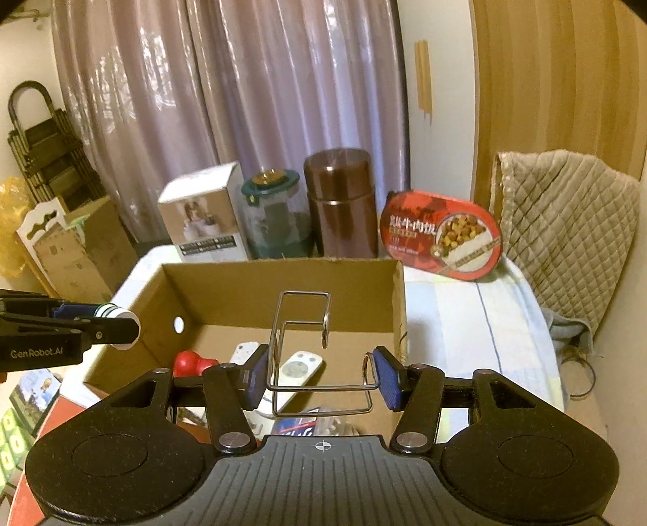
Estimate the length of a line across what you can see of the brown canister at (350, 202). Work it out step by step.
Physical size: about 10.4 cm
Opposite edges: (310, 208), (374, 200)
Size in pixels = sqrt((374 - 310)^2 + (208 - 200)^2) = 64 px
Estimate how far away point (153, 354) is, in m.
0.364
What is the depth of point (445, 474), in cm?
4.6
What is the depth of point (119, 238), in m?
1.064
